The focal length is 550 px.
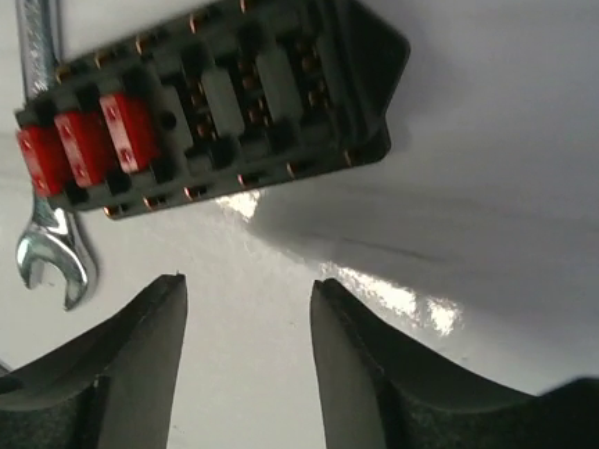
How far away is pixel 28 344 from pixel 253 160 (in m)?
0.15

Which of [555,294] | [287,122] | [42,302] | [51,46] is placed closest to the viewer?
[287,122]

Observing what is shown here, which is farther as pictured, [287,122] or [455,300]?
[455,300]

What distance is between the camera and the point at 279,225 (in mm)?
169

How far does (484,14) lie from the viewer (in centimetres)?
13.3

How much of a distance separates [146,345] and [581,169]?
11.1cm

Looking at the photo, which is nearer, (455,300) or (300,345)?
(455,300)

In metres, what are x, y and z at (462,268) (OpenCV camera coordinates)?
(0.045, 0.012, 0.156)

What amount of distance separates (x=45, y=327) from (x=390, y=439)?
19.4 centimetres

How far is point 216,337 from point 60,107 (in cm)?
9.3

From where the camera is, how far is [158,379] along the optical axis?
104 millimetres

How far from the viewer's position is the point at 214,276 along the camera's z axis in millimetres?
183

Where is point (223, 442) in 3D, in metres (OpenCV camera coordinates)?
(-0.029, 0.084, 0.208)

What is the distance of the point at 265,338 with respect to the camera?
0.18 meters

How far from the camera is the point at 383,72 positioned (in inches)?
5.41

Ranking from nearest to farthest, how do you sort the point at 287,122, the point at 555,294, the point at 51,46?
1. the point at 287,122
2. the point at 555,294
3. the point at 51,46

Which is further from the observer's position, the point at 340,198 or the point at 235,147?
the point at 340,198

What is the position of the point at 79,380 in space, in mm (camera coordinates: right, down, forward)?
(-31, 22, 74)

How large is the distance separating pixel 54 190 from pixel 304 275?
7.9 centimetres

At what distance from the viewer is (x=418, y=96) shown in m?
0.14

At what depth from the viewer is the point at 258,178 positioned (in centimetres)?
14.9

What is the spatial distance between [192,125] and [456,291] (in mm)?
87

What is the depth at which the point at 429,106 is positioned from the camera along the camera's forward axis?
0.472 ft
